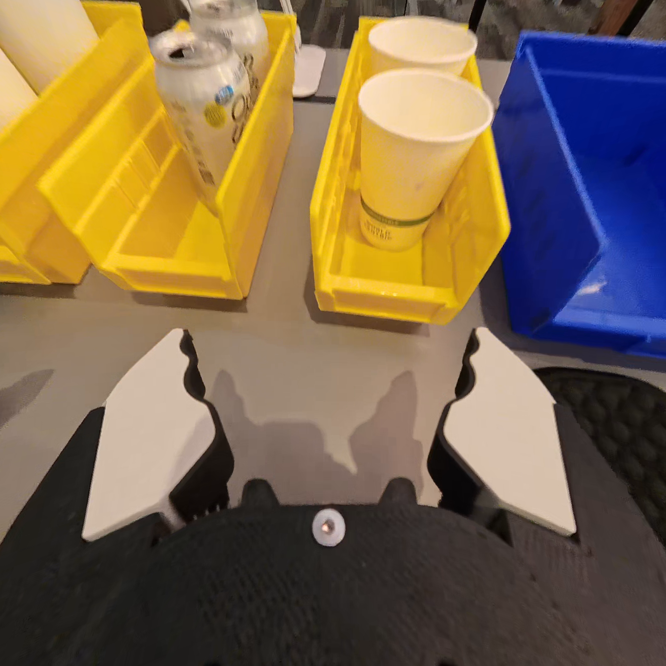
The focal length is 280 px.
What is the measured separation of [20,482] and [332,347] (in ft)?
0.732

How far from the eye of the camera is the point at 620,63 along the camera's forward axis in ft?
0.902

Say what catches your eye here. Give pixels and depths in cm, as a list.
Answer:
- grey table (274, 346): 22.7 cm
- large blue plastic bin (583, 202): 15.8 cm

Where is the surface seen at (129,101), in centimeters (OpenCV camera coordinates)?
(-15.3, -17.4, 21.0)

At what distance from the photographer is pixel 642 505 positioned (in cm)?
16.0

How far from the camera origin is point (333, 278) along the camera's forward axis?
0.634ft

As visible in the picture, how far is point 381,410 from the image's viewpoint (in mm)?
205

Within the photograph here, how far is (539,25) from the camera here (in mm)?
2409

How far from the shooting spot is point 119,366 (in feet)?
0.711

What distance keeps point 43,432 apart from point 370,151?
0.300 metres

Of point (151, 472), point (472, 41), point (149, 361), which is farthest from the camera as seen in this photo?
point (472, 41)

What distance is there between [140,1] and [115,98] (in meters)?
3.451

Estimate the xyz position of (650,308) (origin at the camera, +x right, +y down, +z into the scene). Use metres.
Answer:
(0.279, -0.022, 0.246)

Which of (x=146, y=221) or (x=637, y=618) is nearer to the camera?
(x=637, y=618)

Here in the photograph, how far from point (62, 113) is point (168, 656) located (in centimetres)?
33.6

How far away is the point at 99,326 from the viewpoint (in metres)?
0.233

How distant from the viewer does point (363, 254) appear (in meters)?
0.269

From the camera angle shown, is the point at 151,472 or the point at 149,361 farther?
the point at 149,361
